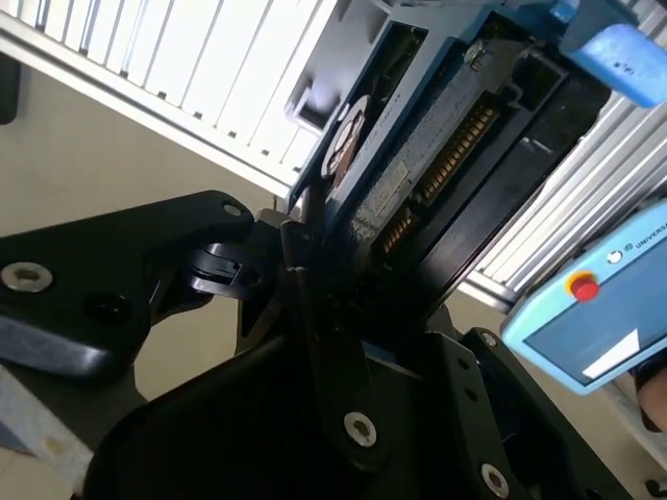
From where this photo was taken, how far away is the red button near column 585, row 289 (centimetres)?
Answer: Estimated at 48.6 cm.
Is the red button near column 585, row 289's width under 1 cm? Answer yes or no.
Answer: no
